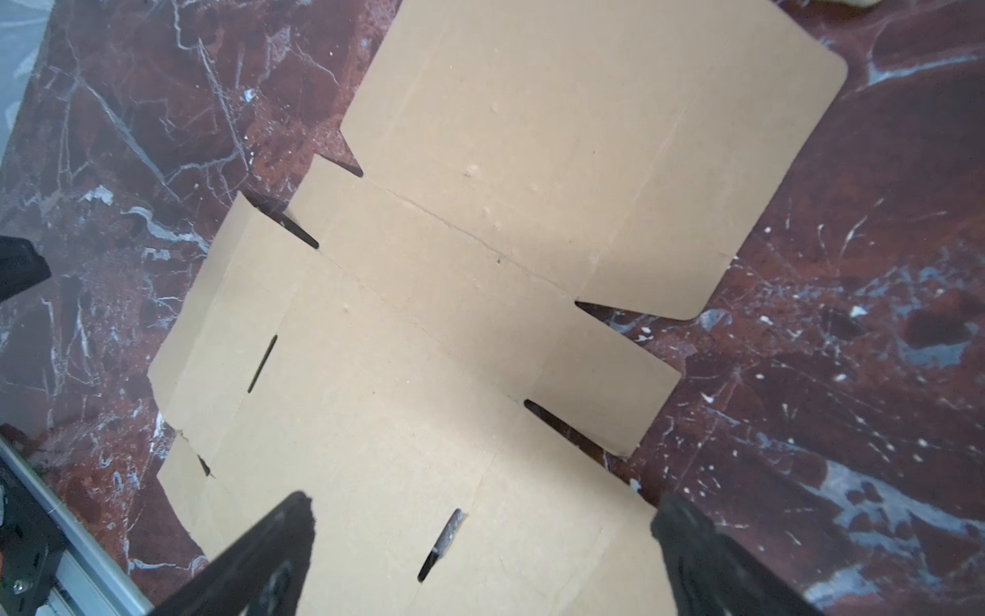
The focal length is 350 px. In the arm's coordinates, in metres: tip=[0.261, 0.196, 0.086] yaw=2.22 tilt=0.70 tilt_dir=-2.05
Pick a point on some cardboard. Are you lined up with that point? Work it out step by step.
Cardboard: pixel (576, 144)
Going straight down, the gripper lands at: (535, 450)
Error right in the image ≈ 0.023 m
Error up in the image ≈ 0.142 m
Image right, in the arm's axes = (cos(yaw), sin(yaw)) = (cos(2.22), sin(2.22)) = (-0.605, 0.797)
Image up, in the arm's axes = (-sin(yaw), cos(yaw)) = (-0.797, -0.605)
Move = error right · image right + error up · image up = 0.023 · (-0.605, 0.797) + 0.142 · (-0.797, -0.605) = (-0.127, -0.068) m
New position = tip + move = (0.261, 0.196) + (-0.127, -0.068) = (0.134, 0.128) m
Length of the move = √((-0.127)² + (-0.068)²) = 0.144 m
Lined up (within 0.02 m)? 0.144 ≥ 0.02, so no
